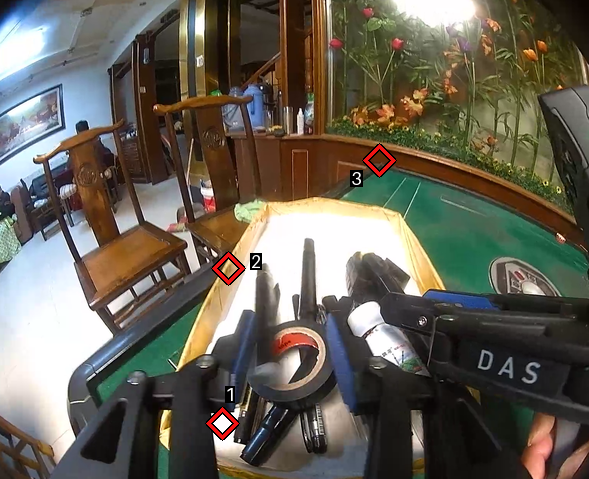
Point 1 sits 11.5 centimeters from the camera.
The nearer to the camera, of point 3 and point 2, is point 2.
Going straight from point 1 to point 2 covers 13.0 centimeters.
